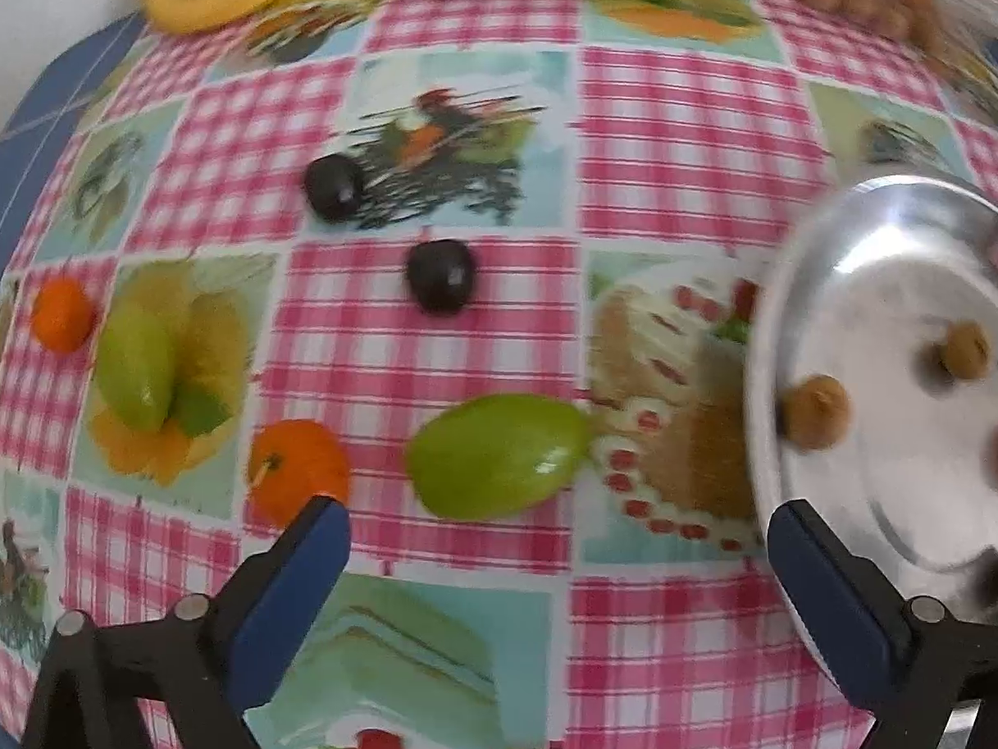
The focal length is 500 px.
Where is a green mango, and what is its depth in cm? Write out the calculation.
Pixel: (499, 456)
Endpoints: (414, 492), (588, 415)
Span in the image = √((588 − 414)² + (492 − 415)²) = 190 px
True span ≈ 5.7 cm
Depth = focal length × true span ÷ span in the image = 500 × 5.7 ÷ 190 = 15.0 cm
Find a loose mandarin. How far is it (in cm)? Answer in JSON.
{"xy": [298, 472], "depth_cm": 13.7}
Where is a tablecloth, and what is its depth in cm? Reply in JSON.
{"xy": [678, 136], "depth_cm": 21.4}
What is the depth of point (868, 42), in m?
0.258
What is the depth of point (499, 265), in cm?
19.2
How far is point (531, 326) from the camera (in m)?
0.184
